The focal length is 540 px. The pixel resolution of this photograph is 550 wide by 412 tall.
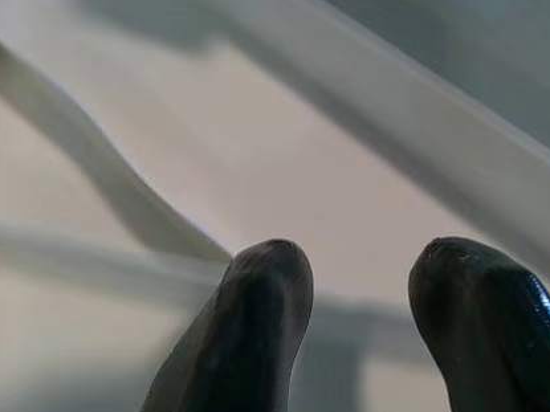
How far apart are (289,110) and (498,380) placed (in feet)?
0.407

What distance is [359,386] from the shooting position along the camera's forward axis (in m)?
0.112

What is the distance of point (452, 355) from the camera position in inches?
3.13

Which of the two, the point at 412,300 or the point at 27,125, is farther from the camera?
the point at 27,125

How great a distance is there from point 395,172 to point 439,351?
0.082 meters

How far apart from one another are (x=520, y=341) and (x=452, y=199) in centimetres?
9.5

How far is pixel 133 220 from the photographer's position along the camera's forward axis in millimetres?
148

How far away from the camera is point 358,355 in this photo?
11.4 cm

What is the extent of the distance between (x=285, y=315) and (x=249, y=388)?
0.017 m

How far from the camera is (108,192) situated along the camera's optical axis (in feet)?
0.502

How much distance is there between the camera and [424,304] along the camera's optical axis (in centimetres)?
9.2

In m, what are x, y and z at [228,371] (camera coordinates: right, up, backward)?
(-0.005, -0.019, -0.063)

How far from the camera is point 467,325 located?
0.243 feet

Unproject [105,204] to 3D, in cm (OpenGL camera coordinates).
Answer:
(-4.6, 0.0, -15.0)

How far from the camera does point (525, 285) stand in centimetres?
7.0

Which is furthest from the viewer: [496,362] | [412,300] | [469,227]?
[469,227]

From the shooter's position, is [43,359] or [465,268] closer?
[465,268]

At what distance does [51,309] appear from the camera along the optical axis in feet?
0.431

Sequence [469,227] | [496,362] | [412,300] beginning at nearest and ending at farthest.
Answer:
[496,362]
[412,300]
[469,227]

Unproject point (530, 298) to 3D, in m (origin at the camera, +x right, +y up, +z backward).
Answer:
(0.033, -0.012, -0.067)

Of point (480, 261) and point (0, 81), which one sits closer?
point (480, 261)

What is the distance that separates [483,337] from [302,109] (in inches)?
4.61

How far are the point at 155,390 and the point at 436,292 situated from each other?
4.7 cm
